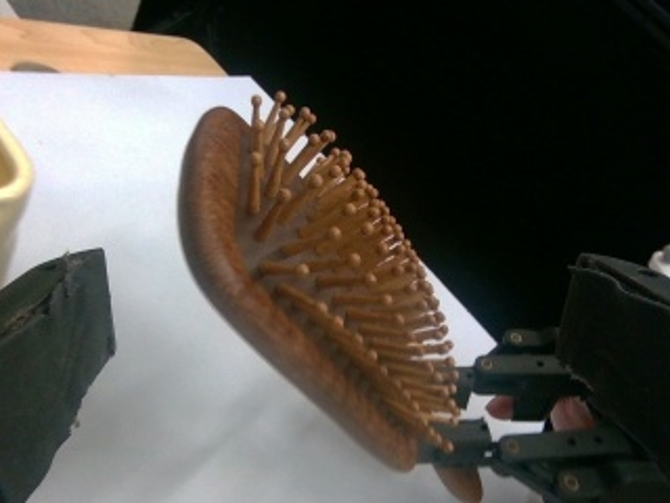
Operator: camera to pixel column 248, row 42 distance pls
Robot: Estimated at 145.0 cm.
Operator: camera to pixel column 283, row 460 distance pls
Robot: Estimated at 26.1 cm.
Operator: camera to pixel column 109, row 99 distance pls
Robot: Estimated at 36.1 cm.
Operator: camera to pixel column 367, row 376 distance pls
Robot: Estimated at 13.8 cm.
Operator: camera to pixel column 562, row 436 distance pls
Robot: Estimated at 18.9 cm.
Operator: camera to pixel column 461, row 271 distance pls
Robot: Estimated at 129.3 cm.
